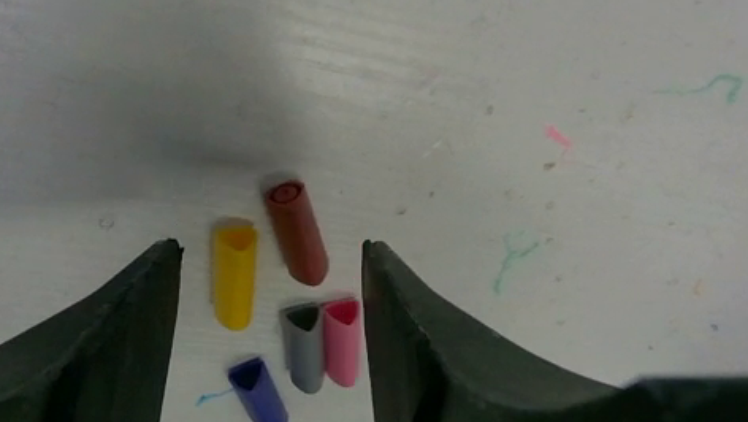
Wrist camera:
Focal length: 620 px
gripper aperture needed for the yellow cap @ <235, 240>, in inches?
0.4 in.

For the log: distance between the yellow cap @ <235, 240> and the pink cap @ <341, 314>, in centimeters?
4.8 cm.

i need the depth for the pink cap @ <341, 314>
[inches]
7.8 in.

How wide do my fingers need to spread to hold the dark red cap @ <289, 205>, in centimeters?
1.2 cm.

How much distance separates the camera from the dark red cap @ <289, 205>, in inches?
6.7 in.

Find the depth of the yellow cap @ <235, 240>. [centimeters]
17.3 cm.

